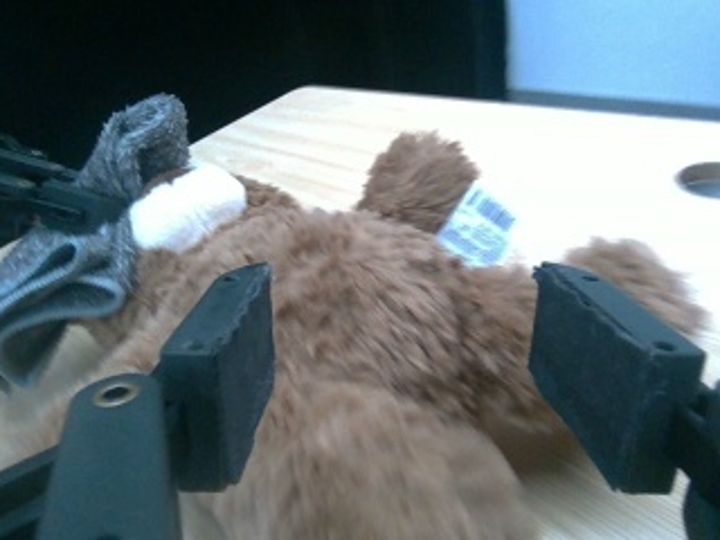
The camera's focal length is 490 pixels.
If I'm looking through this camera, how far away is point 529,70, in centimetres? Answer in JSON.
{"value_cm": 177}
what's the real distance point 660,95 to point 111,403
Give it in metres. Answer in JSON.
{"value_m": 1.89}
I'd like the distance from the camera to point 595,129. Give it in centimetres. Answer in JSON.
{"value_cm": 42}
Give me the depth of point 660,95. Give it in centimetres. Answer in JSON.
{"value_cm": 156}
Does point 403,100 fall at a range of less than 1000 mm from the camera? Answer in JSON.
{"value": true}
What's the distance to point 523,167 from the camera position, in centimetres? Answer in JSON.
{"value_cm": 40}
